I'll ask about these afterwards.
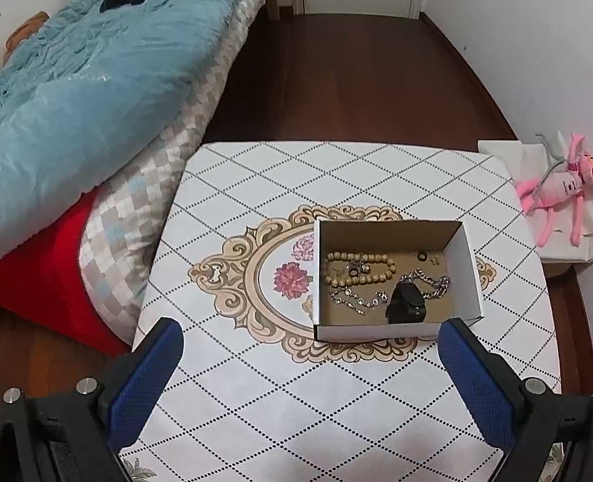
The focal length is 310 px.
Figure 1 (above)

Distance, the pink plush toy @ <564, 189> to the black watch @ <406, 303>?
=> 754 mm
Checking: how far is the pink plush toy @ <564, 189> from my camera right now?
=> 622 mm
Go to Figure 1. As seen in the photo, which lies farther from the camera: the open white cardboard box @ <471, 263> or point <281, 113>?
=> point <281, 113>
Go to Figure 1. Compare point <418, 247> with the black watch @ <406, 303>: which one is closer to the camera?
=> the black watch @ <406, 303>
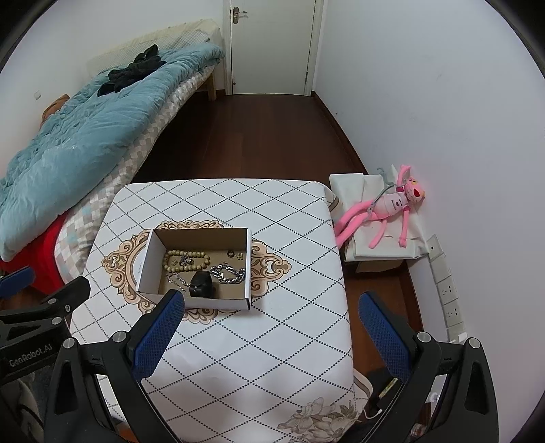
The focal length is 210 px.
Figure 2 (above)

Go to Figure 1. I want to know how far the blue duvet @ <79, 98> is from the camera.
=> 365 mm
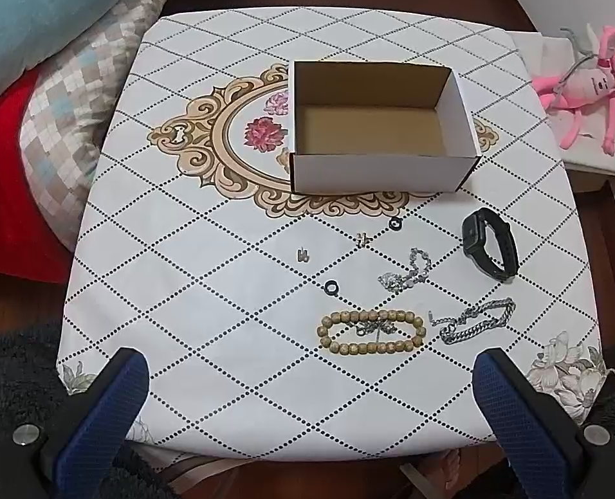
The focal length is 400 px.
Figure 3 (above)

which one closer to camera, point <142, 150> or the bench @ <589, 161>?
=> point <142, 150>
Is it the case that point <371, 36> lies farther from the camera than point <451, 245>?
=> yes
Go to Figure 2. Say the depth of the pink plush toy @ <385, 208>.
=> 739 mm
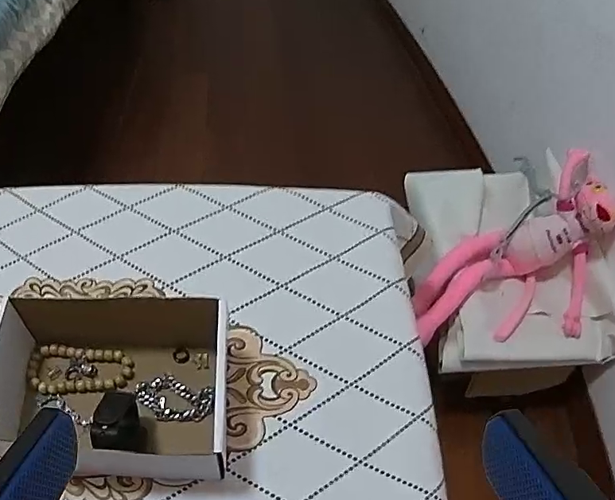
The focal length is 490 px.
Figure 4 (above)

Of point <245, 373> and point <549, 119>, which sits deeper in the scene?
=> point <549, 119>
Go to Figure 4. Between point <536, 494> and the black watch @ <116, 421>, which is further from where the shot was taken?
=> the black watch @ <116, 421>
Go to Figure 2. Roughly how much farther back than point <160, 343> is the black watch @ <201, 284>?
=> 207 mm
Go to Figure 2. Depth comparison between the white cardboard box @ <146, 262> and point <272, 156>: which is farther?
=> point <272, 156>
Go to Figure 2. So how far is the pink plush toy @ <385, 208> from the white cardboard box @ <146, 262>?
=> 800 mm
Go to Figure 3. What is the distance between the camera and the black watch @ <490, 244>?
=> 379 mm
